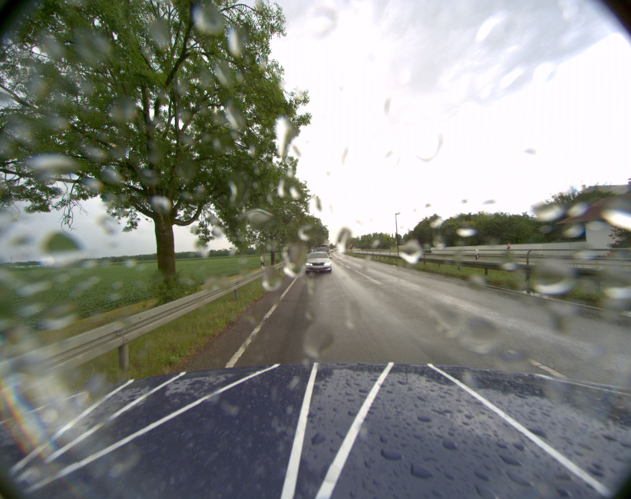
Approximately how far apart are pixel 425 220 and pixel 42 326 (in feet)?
172

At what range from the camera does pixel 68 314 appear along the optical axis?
10933 millimetres

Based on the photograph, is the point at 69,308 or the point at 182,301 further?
the point at 69,308

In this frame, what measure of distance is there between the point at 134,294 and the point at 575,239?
37.8 m

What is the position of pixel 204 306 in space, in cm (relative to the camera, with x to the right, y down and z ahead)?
(-238, 115, 471)

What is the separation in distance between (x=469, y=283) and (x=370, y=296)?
592cm

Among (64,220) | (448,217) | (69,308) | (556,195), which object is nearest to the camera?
(64,220)

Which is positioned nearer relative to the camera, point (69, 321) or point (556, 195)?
point (69, 321)

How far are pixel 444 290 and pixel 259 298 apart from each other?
664 cm

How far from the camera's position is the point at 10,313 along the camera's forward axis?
11805 mm

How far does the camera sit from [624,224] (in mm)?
15621

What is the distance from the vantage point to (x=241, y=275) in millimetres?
27193

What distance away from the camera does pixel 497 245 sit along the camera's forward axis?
2351cm

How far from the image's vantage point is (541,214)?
78.1ft

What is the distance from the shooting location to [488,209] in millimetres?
28675

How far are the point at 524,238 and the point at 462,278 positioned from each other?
18361mm

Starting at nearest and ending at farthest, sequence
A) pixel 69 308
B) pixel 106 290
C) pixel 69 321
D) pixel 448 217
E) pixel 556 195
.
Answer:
1. pixel 69 321
2. pixel 69 308
3. pixel 106 290
4. pixel 556 195
5. pixel 448 217

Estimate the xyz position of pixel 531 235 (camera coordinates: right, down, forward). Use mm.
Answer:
(21711, -1605, 22406)

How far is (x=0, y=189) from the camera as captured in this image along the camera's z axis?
328 inches

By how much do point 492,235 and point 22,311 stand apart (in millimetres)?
37449

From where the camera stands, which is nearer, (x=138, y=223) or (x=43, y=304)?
(x=138, y=223)

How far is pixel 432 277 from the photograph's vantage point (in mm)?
11605

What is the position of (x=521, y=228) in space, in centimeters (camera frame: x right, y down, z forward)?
(2099, -236, 2277)
